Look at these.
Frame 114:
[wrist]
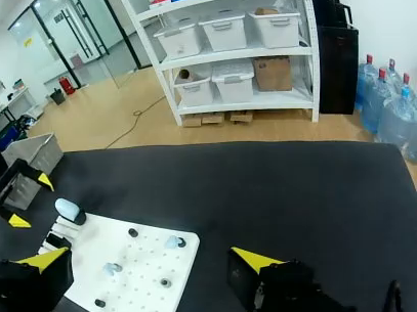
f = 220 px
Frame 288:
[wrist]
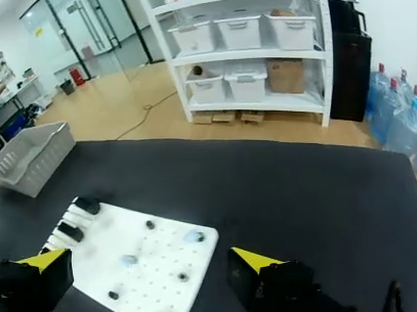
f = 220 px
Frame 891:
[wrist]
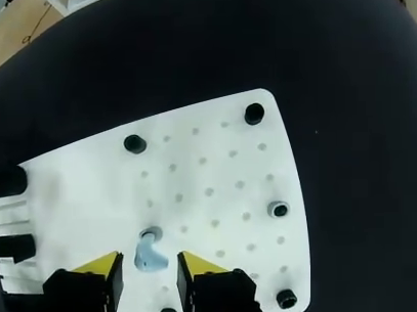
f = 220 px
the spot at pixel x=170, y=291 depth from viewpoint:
0.4 feet
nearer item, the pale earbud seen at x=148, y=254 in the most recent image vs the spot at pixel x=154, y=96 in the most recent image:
the pale earbud seen at x=148, y=254 in the most recent image
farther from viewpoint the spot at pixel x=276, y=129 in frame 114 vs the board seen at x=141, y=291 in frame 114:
the spot at pixel x=276, y=129 in frame 114
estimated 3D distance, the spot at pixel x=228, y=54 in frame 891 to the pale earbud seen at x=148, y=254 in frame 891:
0.5 feet
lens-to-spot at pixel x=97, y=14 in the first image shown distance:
8.6 feet
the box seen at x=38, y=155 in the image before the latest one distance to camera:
1.4 feet
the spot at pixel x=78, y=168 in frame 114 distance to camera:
1.5 feet
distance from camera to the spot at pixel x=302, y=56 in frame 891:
0.5 feet
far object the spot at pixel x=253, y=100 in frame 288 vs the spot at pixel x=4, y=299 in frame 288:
the spot at pixel x=253, y=100 in frame 288
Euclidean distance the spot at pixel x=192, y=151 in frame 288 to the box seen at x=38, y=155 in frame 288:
1.3 feet
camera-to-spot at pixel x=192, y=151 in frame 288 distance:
1.4 feet
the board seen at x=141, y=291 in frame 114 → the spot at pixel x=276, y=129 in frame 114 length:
4.9 feet
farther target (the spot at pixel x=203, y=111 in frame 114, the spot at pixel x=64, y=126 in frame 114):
the spot at pixel x=64, y=126 in frame 114
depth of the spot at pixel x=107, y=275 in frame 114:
0.8 feet
